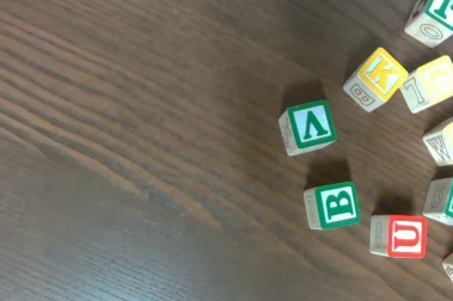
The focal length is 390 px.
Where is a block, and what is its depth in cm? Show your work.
Pixel: (380, 74)
Edges: (360, 66), (391, 95)
Size in pixels = √((391 − 360)² + (95 − 66)²) = 42 px
Real size ≈ 3.1 cm
Depth = focal length × real size ÷ size in pixels = 390 × 3.1 ÷ 42 = 28.8 cm
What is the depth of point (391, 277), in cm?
30.9
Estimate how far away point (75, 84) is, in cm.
27.3
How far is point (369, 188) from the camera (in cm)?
30.8
